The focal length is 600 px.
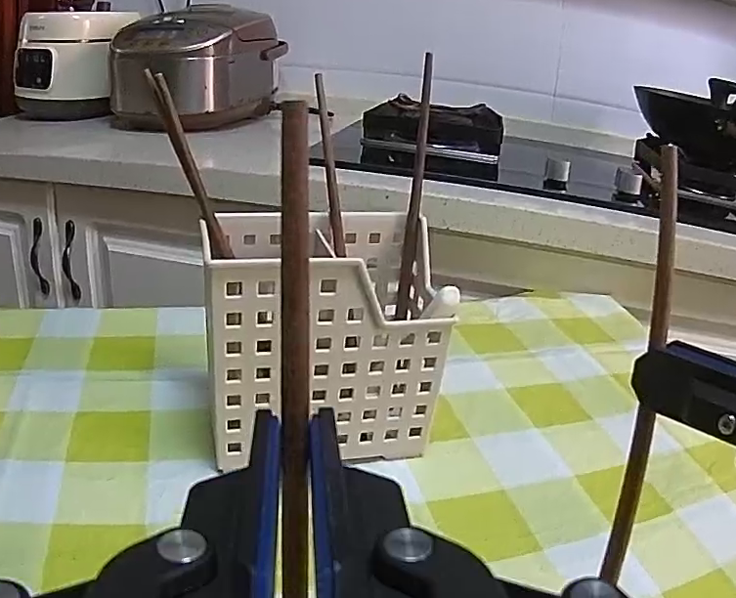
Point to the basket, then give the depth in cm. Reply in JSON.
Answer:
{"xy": [328, 353], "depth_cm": 34.2}

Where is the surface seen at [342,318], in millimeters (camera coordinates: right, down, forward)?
(-14, 11, 334)

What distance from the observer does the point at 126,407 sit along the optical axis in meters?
0.411

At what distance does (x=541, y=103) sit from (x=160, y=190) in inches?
31.35

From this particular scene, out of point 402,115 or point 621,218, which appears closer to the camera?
point 621,218

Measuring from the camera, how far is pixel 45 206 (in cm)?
81.4

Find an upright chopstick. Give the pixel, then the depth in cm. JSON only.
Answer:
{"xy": [294, 265], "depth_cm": 12.1}

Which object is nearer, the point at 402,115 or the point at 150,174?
the point at 150,174

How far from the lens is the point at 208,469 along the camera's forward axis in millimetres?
367

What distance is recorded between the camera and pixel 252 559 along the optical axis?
0.260 feet

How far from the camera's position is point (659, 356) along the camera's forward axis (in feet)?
0.531

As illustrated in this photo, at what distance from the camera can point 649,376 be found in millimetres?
164

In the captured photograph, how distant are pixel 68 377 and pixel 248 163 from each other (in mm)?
405

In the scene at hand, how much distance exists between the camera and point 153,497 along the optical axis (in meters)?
0.335

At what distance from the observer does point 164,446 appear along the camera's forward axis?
38.0 cm

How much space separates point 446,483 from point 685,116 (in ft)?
2.325

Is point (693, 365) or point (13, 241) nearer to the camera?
point (693, 365)

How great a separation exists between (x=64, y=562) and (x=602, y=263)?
24.60 inches

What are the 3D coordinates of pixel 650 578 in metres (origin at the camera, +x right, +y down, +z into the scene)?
(0.174, 0.167, 0.306)
